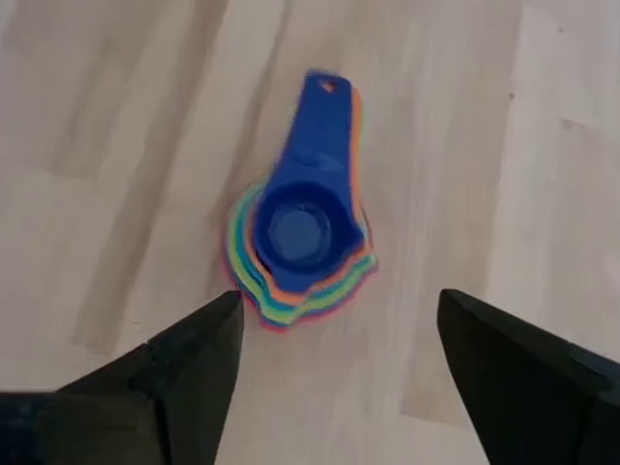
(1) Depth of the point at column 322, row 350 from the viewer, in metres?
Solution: The camera is 0.276m from the point at column 322, row 350.
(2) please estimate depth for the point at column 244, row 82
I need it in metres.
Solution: It's roughly 0.309m from the lens.
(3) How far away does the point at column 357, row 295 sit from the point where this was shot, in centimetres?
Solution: About 28.7cm.
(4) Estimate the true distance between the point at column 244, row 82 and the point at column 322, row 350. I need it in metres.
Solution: I'd say 0.200m.
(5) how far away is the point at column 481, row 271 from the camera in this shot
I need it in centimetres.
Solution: The depth is 30.4cm.
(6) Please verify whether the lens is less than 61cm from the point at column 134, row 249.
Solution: Yes
